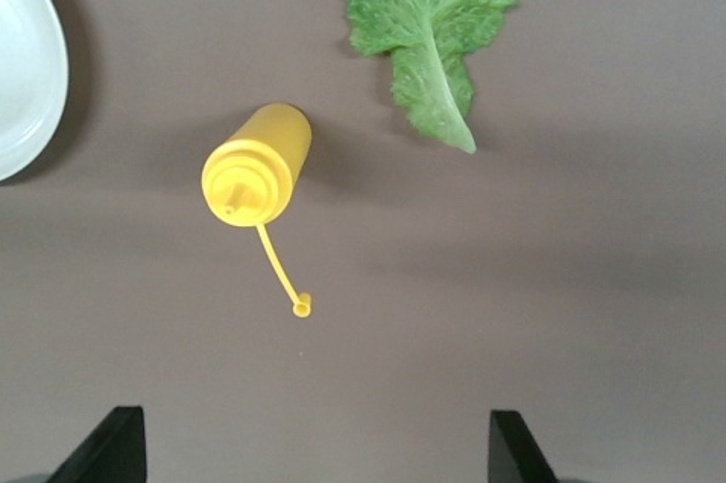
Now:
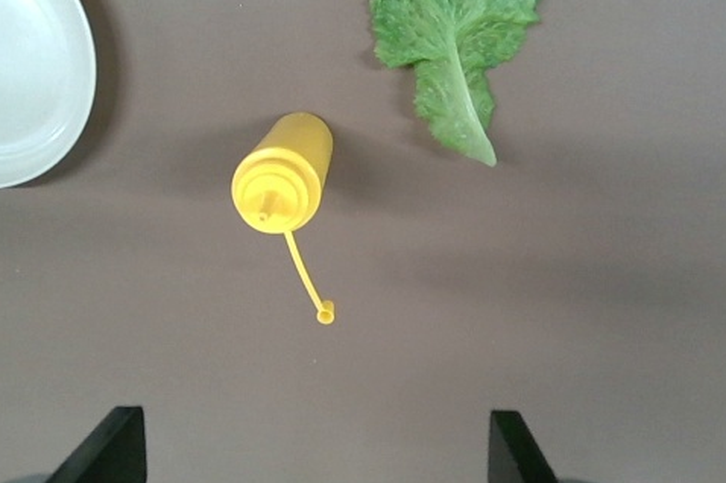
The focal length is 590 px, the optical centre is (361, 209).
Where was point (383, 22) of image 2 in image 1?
[358, 9]
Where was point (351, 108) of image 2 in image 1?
[329, 98]
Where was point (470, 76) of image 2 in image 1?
[447, 62]
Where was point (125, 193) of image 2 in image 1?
[104, 189]
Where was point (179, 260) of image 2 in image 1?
[161, 256]
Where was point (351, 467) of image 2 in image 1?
[341, 459]
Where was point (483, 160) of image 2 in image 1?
[463, 147]
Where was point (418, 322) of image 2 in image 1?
[404, 313]
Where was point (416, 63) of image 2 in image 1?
[393, 50]
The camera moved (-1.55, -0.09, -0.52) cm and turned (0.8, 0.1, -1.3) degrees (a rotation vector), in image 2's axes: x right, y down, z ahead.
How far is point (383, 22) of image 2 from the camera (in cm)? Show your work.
In image 1: (358, 9)
Lens distortion: small
With the camera's turn undone = (358, 9) rotated by (-0.8, -0.1, 1.3) degrees = (361, 18)
Parallax in x = 361 - 383 = -22 px
Pixels from centre = 361 - 361 = 0 px
Depth = (focal length · move right - pixels from centre · move ahead) / parallax = (590 · (-1.55) - 0 · (-0.52)) / (-22) = (-914.5 - 0) / (-22) = -914.5 / (-22) = 41.6 cm
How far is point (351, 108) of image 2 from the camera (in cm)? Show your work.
In image 1: (329, 98)
Lens distortion: small
With the camera's turn undone = (329, 98) rotated by (-0.8, -0.1, 1.3) degrees = (330, 106)
Parallax in x = 330 - 351 = -21 px
Pixels from centre = 330 - 361 = -31 px
Depth = (focal length · move right - pixels from centre · move ahead) / parallax = (590 · (-1.55) - (-31) · (-0.52)) / (-21) = (-914.5 - 16.12) / (-21) = -930.62 / (-21) = 44.3 cm
